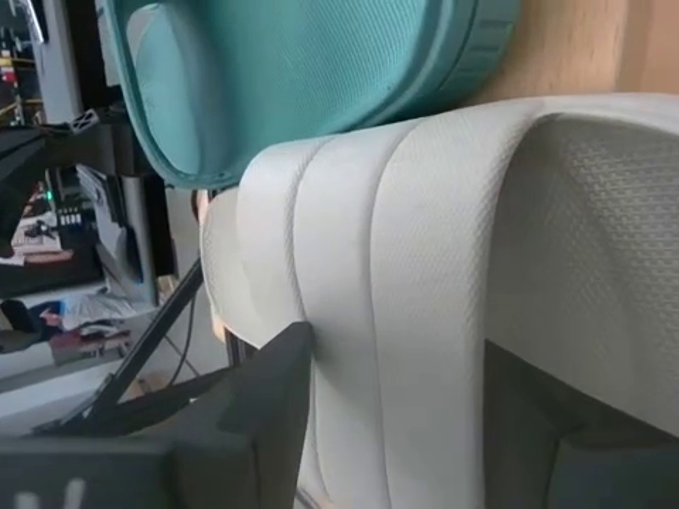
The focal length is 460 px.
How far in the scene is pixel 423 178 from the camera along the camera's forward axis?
0.088 m

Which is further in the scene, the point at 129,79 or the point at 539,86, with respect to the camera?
the point at 129,79

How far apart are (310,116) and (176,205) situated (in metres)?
0.816

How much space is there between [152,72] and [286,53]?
0.097 meters

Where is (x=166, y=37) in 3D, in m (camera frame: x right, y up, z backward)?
(-0.081, 0.101, -0.212)

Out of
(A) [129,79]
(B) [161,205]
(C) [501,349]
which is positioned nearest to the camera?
(C) [501,349]

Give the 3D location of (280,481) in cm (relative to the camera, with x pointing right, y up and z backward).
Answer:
(-1.0, -3.7, -7.4)

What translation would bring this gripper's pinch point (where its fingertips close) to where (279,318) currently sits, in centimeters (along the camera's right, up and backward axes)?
(-2.5, 0.2, -1.0)

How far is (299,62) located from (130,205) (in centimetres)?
88.7

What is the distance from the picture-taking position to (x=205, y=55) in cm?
20.3

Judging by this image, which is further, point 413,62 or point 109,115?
point 109,115

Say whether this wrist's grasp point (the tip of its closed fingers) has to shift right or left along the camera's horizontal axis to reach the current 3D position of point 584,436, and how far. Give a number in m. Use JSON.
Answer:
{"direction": "right", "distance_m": 0.022}

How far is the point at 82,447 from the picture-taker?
3.4cm

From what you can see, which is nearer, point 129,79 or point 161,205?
point 129,79

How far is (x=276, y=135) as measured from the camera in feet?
0.557

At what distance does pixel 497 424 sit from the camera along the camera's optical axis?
0.078m

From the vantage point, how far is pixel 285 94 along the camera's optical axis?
16.1 cm

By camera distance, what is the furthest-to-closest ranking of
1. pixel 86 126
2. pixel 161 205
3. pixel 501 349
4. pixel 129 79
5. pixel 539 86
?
pixel 161 205, pixel 86 126, pixel 129 79, pixel 539 86, pixel 501 349

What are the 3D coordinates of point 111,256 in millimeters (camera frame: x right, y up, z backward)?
(-563, -5, -1121)

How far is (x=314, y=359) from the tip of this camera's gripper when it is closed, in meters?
0.017

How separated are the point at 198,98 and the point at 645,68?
212mm

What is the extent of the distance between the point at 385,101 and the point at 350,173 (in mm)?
23

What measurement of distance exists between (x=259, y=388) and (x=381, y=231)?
0.129ft

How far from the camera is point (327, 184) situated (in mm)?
104

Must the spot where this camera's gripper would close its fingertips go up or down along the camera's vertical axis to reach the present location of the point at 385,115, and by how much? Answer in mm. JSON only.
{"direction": "up", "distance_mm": 53}

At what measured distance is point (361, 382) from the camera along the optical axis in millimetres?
101

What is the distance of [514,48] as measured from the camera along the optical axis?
112 millimetres
